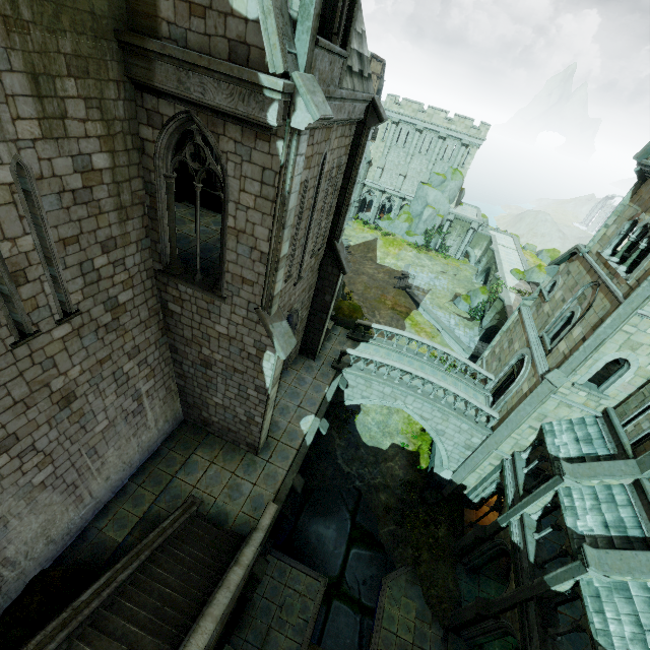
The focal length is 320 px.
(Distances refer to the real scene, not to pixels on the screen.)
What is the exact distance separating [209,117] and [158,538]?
37.6ft

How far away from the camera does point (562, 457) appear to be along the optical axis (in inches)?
548

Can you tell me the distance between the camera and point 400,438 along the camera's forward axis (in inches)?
924

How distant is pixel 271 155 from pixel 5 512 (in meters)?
10.5

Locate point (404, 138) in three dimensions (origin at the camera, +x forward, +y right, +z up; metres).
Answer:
(44.69, 10.96, 25.63)

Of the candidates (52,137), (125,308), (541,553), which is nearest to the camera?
(52,137)

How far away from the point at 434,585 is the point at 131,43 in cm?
2367

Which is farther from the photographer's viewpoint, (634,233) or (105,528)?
(634,233)

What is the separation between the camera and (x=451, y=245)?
4931cm

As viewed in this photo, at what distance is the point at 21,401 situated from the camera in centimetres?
747

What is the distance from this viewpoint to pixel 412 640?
15148 millimetres

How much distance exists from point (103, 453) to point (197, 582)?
4.84 meters

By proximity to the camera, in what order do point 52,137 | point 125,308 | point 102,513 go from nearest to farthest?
point 52,137, point 125,308, point 102,513

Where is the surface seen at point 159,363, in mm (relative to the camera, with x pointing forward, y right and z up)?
(11625, -5903, -1362)

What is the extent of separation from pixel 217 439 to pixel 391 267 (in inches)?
1374

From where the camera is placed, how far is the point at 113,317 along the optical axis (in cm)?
915

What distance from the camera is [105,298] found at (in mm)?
8711

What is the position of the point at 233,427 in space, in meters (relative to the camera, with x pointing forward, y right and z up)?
(13.23, -3.74, -4.16)

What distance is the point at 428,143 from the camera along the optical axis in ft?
145

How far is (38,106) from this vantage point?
18.7 ft

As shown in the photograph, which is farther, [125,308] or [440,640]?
[440,640]

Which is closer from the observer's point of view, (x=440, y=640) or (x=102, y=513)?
(x=102, y=513)

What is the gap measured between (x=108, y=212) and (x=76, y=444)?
654cm
